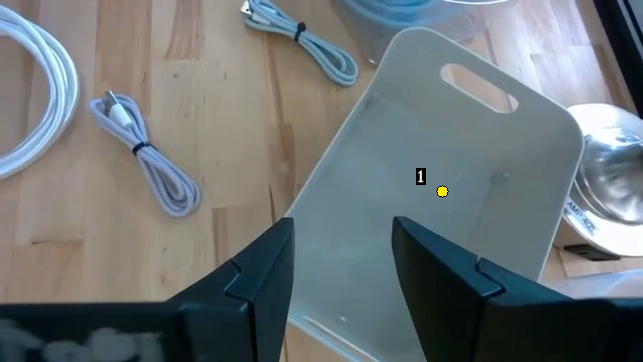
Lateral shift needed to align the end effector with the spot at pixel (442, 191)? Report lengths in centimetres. 8.8 to the right
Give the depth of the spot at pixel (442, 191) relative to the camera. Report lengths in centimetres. 26.7
